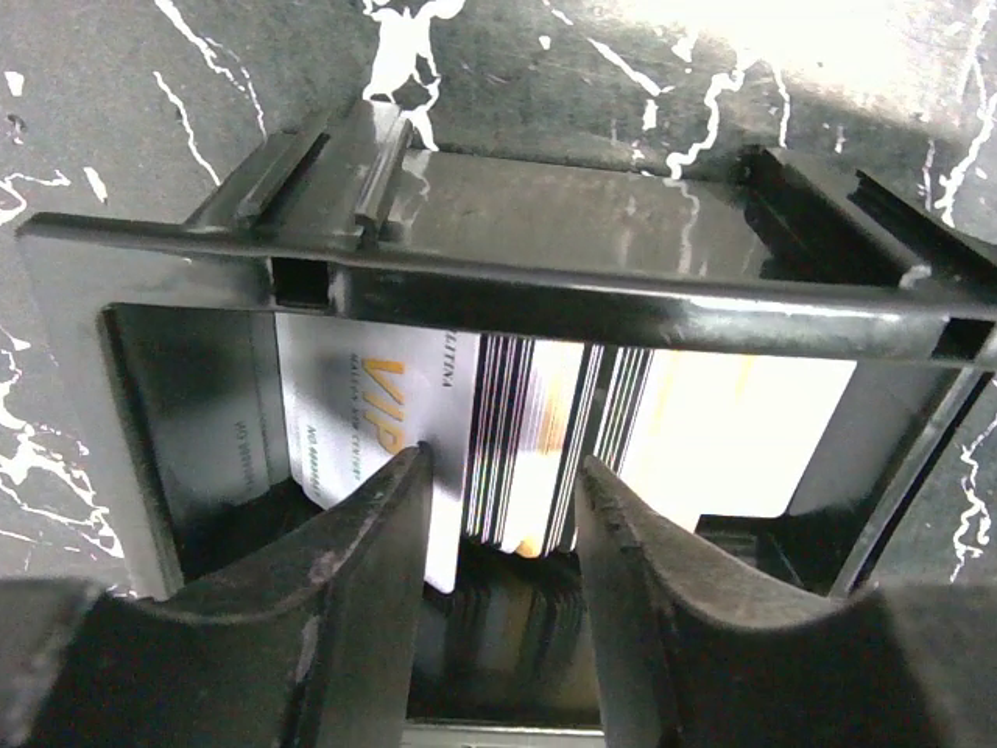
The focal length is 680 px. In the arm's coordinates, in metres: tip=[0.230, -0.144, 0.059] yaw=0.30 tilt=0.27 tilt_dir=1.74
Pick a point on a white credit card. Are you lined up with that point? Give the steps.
White credit card: at (374, 377)
Where the gripper would land: (500, 452)
Gap right in the image ≈ -0.026 m
Gap up in the image ≈ 0.021 m
Image right, in the arm's axes = (cos(yaw), sin(yaw)) = (cos(0.30), sin(0.30)) = (0.955, 0.296)
Image up, in the arm's axes = (-sin(yaw), cos(yaw)) = (-0.296, 0.955)
Move = gap right × image right + gap up × image up = -0.026 × (0.955, 0.296) + 0.021 × (-0.296, 0.955) = (-0.031, 0.012) m
Target = tip + move = (0.230, -0.144) + (-0.031, 0.012) = (0.199, -0.132) m
Length of the move = √((-0.031)² + 0.012²) = 0.033 m
Lined up (within 0.02 m)? 0.033 ≥ 0.02, so no
